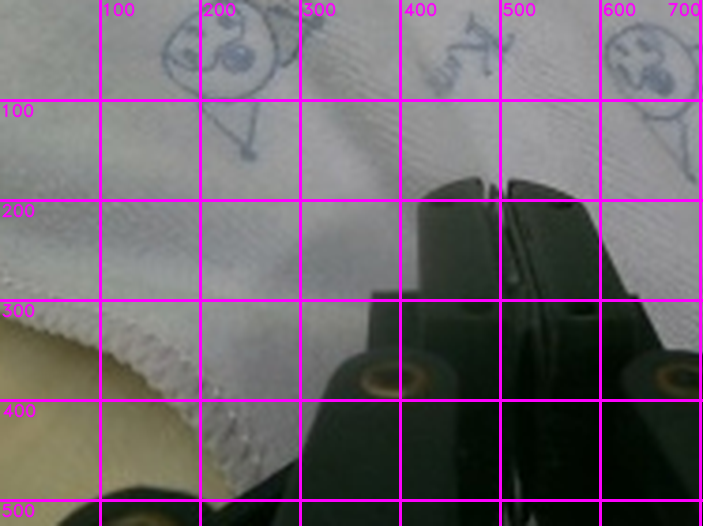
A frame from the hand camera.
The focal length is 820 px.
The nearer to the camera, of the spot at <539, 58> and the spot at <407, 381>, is the spot at <407, 381>.
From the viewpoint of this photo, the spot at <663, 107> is 14.0 centimetres away.
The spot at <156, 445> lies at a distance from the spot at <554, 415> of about 5.1 centimetres.
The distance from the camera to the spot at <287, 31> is 13.1 centimetres.
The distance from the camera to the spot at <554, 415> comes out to 7.7 centimetres.
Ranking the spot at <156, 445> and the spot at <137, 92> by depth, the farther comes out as the spot at <137, 92>.
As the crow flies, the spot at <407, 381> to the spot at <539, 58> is 8.5 centimetres.
